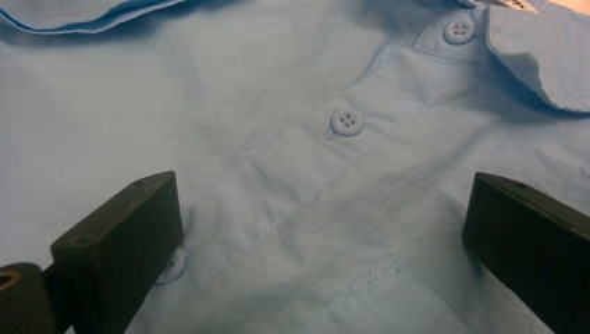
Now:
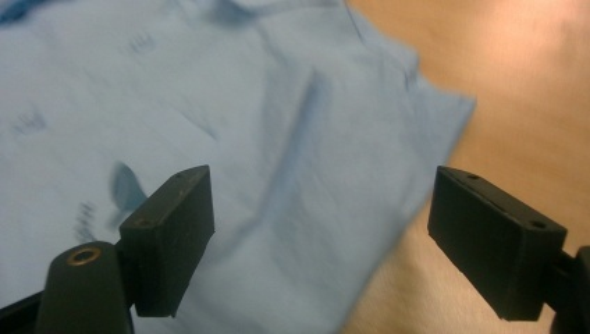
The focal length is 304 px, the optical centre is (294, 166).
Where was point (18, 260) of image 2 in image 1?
hidden
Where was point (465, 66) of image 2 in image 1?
out of view
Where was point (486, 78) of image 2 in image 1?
out of view
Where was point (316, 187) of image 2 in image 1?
hidden
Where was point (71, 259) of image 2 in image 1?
on the gripper
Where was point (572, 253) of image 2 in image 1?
out of view
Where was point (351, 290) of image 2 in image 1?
out of view
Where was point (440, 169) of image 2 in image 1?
on the gripper
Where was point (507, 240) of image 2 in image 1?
on the gripper
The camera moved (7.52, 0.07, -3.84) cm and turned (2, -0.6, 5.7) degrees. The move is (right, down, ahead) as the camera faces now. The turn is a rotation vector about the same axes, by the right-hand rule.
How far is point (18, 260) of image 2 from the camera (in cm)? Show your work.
Match in image 1: hidden, so can't triangulate
Depth by eye ≈ 12.2 cm
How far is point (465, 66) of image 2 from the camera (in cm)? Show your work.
Match in image 1: out of view, so can't triangulate
Depth by eye ≈ 16.7 cm
